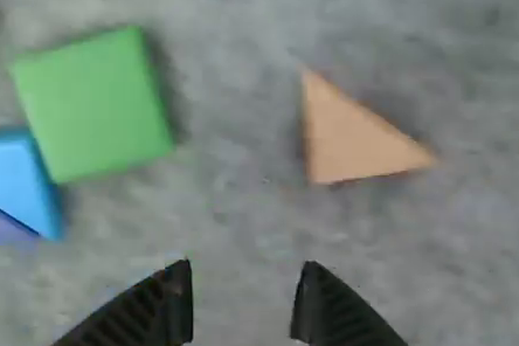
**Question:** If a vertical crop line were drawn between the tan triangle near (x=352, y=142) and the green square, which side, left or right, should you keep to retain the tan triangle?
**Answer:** right

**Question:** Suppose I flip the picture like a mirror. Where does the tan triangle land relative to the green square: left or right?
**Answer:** left

